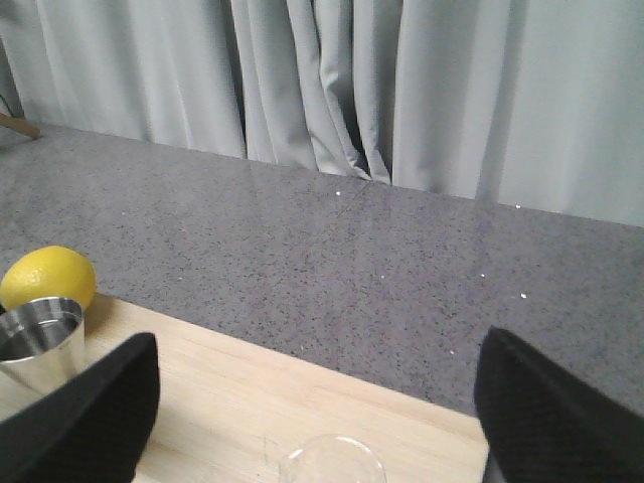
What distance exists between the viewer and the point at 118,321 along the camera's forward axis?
418 millimetres

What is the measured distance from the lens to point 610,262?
1.592ft

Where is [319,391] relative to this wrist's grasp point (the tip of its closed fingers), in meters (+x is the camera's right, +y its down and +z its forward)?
(-0.005, 0.081, 0.228)

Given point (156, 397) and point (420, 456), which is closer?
point (156, 397)

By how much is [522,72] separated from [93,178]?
1.899 ft

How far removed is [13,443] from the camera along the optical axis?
0.070 meters

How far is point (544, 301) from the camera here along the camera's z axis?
1.449 ft

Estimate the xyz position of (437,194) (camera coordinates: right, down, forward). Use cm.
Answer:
(14.0, -4.6, 61.9)

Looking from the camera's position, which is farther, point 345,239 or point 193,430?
point 345,239

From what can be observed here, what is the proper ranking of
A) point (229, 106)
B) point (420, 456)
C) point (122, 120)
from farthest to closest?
point (122, 120) > point (229, 106) > point (420, 456)

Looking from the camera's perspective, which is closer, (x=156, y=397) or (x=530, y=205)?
(x=156, y=397)

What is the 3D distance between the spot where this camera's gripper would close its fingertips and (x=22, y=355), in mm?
209

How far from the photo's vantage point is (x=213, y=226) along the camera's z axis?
57.8cm

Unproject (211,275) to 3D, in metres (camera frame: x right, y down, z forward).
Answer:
(-0.115, 0.045, 0.498)

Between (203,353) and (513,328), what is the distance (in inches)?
10.00

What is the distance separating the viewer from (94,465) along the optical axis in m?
0.085

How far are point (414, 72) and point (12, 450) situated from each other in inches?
21.56

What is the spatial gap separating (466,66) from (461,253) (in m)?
0.214

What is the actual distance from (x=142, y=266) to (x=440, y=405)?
1.084 ft

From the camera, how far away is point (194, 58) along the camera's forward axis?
2.257 feet

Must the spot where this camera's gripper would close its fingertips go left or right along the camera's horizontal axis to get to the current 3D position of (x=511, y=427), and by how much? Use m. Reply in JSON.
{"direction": "right", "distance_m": 0.037}

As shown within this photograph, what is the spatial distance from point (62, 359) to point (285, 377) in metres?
0.157

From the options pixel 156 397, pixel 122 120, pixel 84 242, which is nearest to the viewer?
pixel 156 397

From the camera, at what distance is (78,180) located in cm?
70.3

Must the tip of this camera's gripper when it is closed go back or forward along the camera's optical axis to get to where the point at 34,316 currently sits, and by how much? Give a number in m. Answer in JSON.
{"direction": "forward", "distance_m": 0.138}

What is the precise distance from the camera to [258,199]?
631 millimetres

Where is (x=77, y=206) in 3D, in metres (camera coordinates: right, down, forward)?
(-0.317, -0.031, 0.636)
